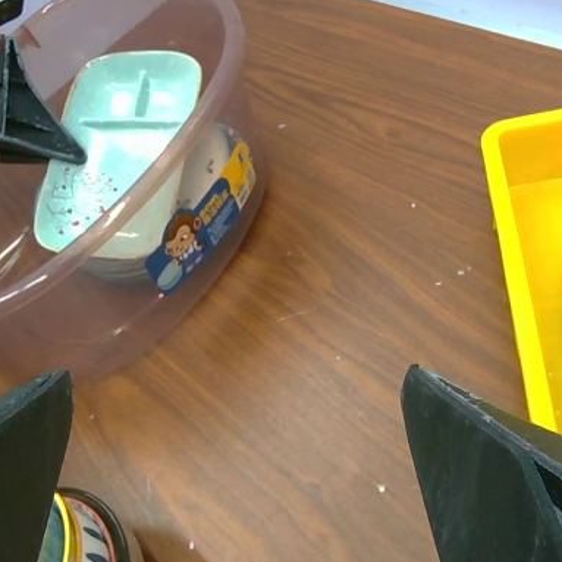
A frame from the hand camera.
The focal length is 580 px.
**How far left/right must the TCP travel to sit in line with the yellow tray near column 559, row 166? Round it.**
Maybe 25 cm right.

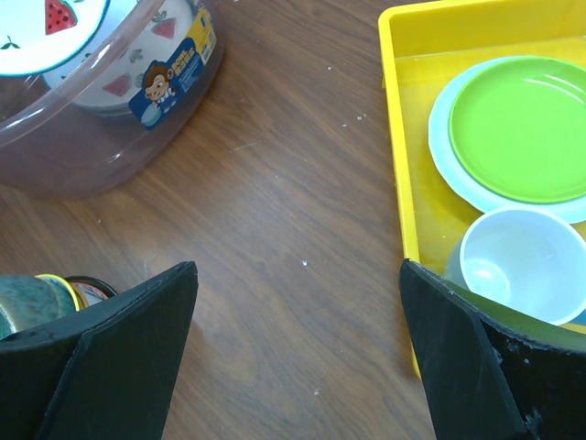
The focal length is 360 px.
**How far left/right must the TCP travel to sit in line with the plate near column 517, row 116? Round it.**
Maybe 21 cm right.

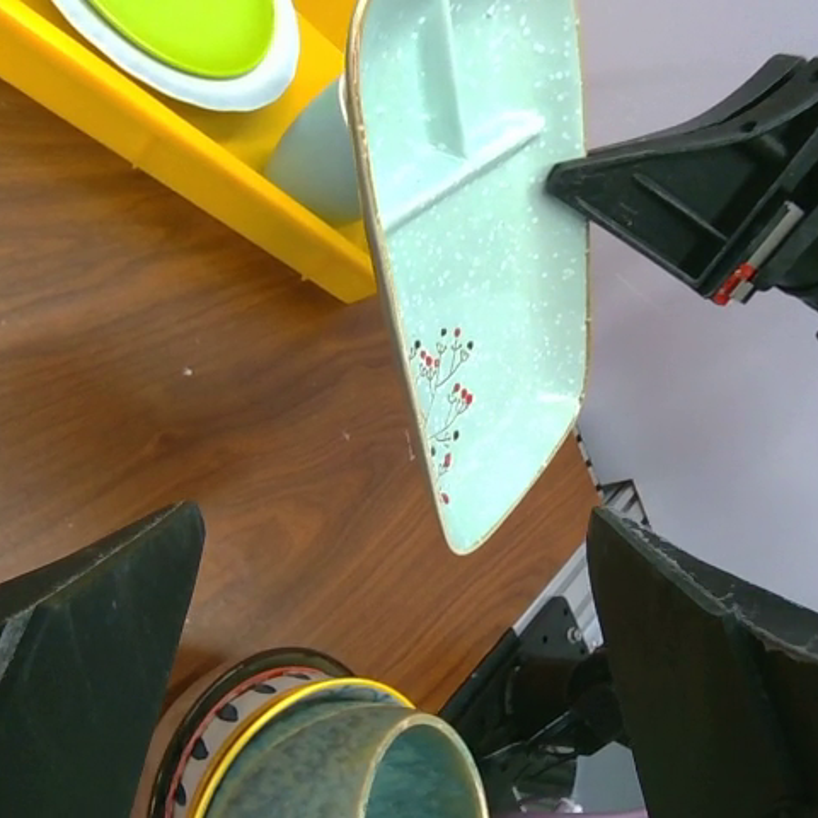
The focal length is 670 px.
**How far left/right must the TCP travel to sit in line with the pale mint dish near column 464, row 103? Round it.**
Maybe 2 cm right.

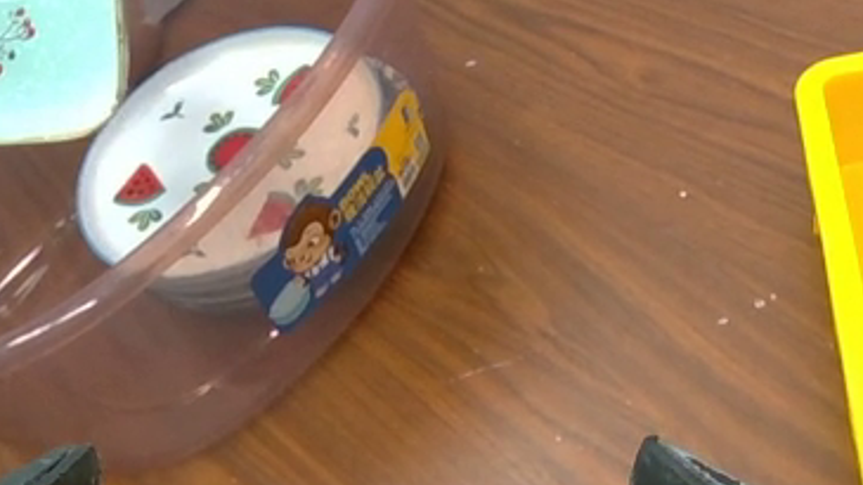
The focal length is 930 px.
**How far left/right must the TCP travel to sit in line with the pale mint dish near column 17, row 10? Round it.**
Maybe 17 cm left.

